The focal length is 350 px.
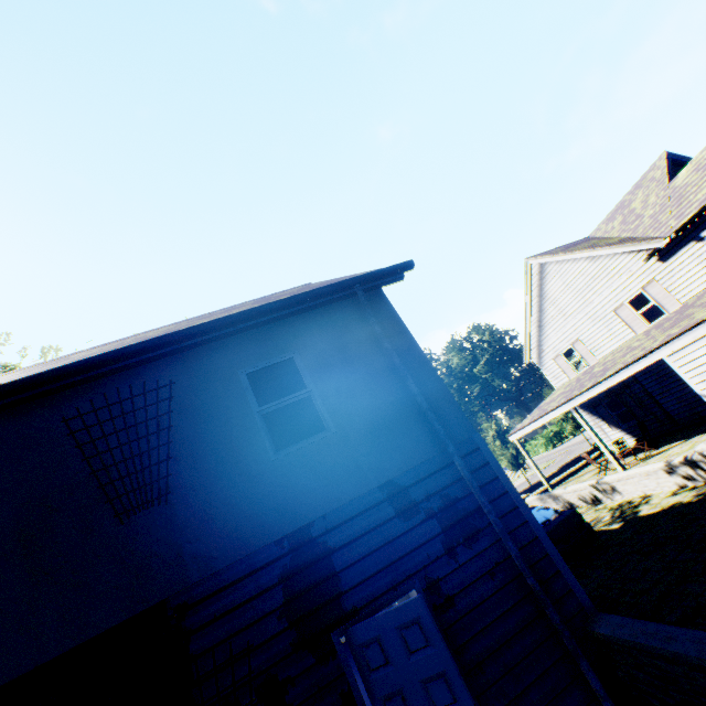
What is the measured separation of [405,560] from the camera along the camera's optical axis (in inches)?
186

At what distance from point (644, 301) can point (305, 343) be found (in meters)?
20.6

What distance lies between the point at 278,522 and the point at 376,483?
57.4 inches

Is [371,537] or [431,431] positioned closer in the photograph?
[371,537]

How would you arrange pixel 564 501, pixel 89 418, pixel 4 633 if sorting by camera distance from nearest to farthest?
pixel 4 633
pixel 89 418
pixel 564 501

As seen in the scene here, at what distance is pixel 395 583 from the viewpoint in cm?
457

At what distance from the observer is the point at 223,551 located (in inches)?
178

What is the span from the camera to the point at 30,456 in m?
4.79

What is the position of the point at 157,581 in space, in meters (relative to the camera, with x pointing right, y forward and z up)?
(-2.37, 4.28, -2.78)

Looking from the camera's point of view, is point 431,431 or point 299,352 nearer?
point 431,431

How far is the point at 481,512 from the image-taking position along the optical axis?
5.14 meters

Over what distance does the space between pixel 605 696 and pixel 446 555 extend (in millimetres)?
2226

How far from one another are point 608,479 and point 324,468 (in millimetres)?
13640

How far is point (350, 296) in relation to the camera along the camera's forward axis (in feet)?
22.2

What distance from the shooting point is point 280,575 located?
14.6 feet

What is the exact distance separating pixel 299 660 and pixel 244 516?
1.72m

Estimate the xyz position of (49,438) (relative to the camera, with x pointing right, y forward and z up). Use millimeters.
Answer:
(-4244, 4930, -1194)

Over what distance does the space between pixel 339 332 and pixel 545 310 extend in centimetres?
1922

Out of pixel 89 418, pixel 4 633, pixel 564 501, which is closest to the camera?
pixel 4 633

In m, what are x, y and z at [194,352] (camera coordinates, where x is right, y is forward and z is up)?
(-2.63, 5.86, 0.01)

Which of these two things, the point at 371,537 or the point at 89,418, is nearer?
the point at 371,537

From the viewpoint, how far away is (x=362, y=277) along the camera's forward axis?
6.55m

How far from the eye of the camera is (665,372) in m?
16.6
